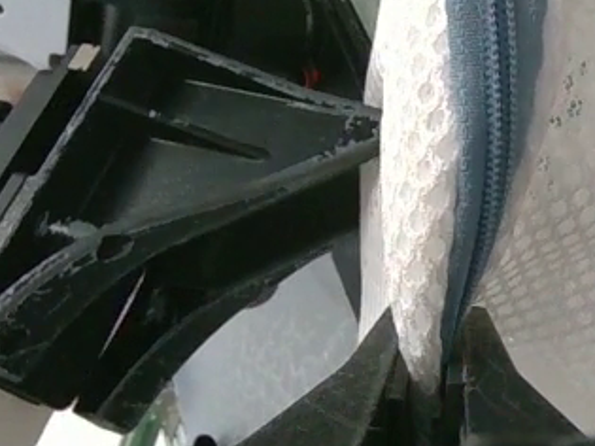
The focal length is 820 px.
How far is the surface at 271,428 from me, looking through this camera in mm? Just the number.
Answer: 90
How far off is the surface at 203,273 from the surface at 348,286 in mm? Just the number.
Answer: 265
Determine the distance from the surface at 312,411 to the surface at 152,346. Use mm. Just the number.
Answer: 176
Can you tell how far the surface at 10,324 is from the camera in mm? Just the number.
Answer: 219
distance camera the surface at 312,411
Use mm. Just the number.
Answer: 93
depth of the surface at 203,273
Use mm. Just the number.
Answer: 264
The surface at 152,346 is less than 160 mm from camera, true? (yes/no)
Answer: no
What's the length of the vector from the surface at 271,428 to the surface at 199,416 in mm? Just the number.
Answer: 740
